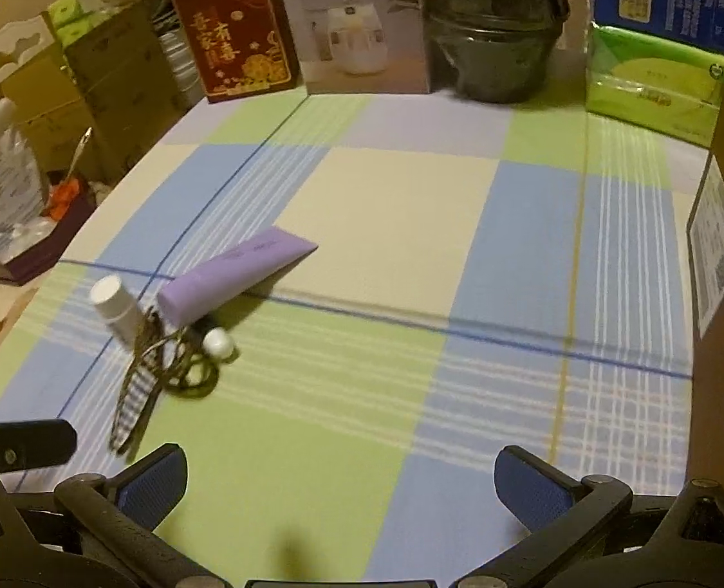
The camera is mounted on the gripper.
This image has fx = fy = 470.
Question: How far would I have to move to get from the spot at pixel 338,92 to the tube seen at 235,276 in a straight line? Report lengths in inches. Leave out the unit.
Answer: 11.2

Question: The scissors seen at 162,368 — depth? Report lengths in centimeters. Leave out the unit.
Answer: 27.2

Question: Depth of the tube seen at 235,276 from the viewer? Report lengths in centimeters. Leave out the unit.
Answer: 28.6

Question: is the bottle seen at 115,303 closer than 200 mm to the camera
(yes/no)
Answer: no

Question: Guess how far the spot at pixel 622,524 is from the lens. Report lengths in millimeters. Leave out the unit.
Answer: 74

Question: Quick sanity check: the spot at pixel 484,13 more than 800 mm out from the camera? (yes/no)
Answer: no

